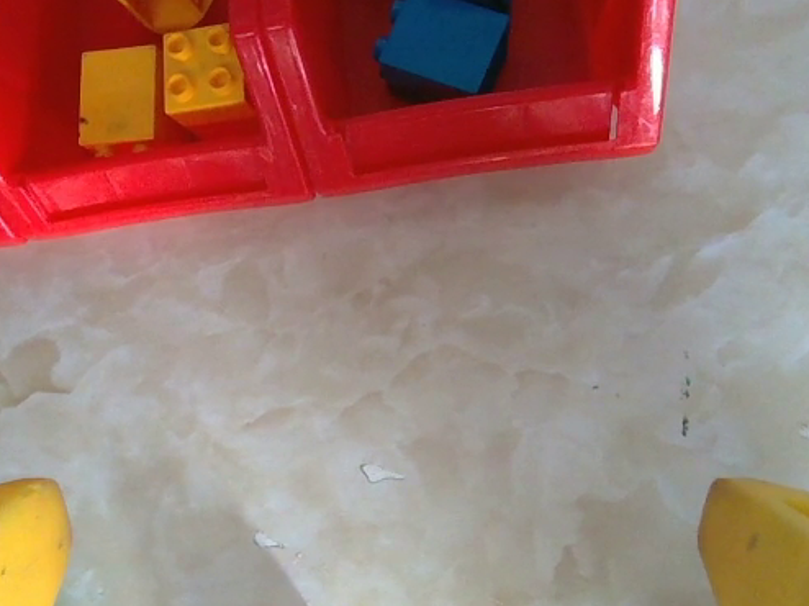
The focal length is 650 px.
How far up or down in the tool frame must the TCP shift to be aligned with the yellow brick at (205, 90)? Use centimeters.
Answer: 2.9cm up.
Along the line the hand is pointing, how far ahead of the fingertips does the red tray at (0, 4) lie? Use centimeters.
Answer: 19.4cm.
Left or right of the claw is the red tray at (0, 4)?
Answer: Left.
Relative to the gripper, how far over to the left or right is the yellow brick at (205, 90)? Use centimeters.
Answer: 6.4cm left.
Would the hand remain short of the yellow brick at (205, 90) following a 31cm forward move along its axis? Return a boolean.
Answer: False
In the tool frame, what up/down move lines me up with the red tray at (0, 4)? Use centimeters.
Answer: 5.8cm up.
